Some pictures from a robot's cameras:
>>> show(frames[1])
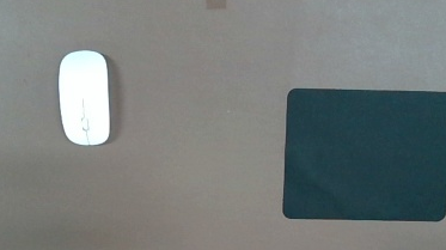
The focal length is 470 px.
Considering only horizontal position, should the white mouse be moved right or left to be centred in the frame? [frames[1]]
right
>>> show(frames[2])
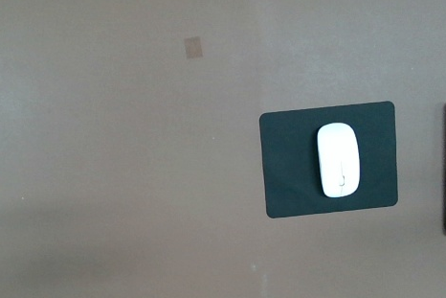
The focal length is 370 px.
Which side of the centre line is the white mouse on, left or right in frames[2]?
right
